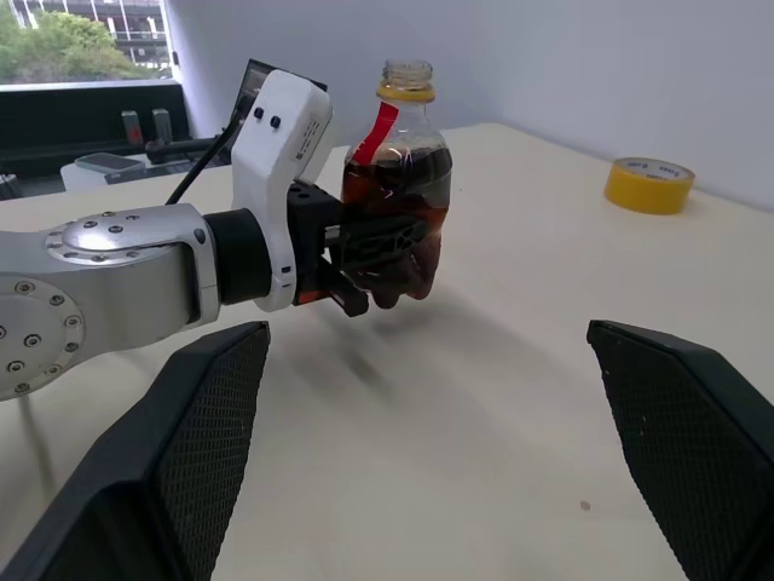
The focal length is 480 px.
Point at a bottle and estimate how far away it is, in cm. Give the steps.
Position in the image: (399, 168)
Edge pixels: (387, 308), (406, 60)
Size in the image = √((406 - 387)² + (308 - 60)²) = 249 px
Actual size ≈ 16.0 cm
Distance from the camera = focal length · actual size / size in the image = 480 · 16.0 / 249 = 30.8 cm
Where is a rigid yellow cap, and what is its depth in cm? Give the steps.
Position in the image: (648, 187)
Edge pixels: (611, 173), (686, 197)
Size in the image = √((686 - 611)² + (197 - 173)²) = 79 px
Actual size ≈ 9.0 cm
Distance from the camera = focal length · actual size / size in the image = 480 · 9.0 / 79 = 54.7 cm
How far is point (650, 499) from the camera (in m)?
0.081
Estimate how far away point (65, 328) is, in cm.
20.6
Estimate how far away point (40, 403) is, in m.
0.284
